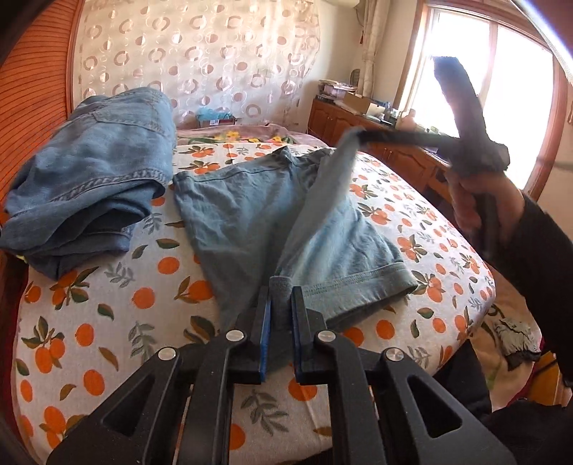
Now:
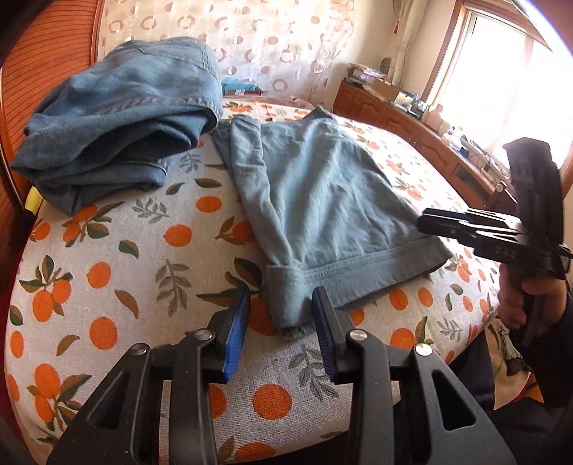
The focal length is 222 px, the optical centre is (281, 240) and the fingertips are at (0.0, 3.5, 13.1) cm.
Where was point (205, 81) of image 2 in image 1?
[151, 147]
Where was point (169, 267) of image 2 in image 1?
[139, 327]
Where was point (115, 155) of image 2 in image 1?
[82, 231]
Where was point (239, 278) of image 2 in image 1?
[195, 334]
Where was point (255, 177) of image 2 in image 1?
[208, 235]
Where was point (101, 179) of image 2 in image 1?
[76, 249]
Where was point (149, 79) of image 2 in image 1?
[102, 153]
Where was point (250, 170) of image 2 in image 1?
[203, 228]
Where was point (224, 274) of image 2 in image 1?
[182, 331]
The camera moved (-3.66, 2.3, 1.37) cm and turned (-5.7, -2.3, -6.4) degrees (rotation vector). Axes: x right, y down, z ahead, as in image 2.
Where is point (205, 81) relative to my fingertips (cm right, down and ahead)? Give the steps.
In image 1: (151, 147)
Lens distortion: too large to triangulate
Estimated depth ≈ 14.9 cm
Right of the camera ≈ -6.7 cm
Down from the camera ≈ -14.0 cm
From the fingertips = (right, down, depth) - fingertips = (-6.7, -14.0, 14.9) - (0.0, 3.5, 13.1) = (-6.7, -17.5, 1.8) cm
Would closing now pinch that exact spot? no
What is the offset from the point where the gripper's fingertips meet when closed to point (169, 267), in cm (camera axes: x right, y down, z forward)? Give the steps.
In image 1: (139, 327)
Lens distortion: too large to triangulate
Estimated depth ≈ 12.8 cm
Right of the camera ≈ -7.1 cm
Down from the camera ≈ 1.7 cm
From the fingertips = (right, down, depth) - fingertips = (-7.1, 1.7, 12.8) - (0.0, 3.5, 13.1) = (-7.1, -1.8, -0.3) cm
Would closing now pinch that exact spot? no
